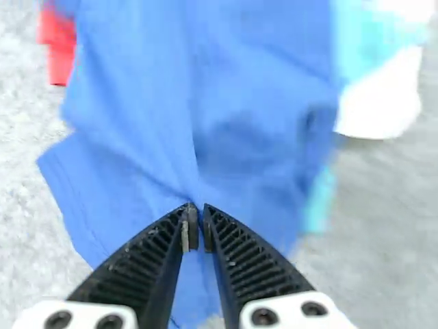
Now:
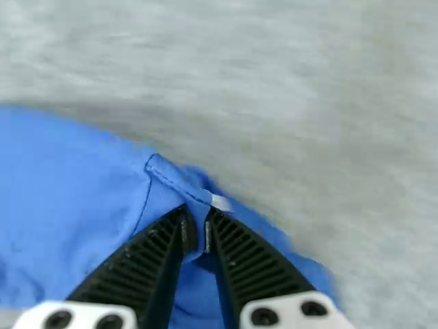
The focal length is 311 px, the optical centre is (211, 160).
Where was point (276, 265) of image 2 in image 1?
on the gripper
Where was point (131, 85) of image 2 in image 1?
out of view
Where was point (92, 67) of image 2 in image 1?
out of view
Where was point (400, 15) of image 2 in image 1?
out of view
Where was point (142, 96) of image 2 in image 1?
out of view
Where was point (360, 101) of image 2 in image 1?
out of view
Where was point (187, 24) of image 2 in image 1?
out of view
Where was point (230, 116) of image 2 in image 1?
out of view
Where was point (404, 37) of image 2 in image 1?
out of view
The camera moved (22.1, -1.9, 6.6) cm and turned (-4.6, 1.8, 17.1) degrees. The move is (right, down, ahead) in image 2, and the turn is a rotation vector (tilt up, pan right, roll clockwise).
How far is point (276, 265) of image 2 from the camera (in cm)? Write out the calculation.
Same point in image 1: it moves with the camera, so can't triangulate
Depth ≈ 9.3 cm
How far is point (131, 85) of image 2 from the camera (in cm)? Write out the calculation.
Same point in image 1: out of view, so can't triangulate
Depth ≈ 15.1 cm
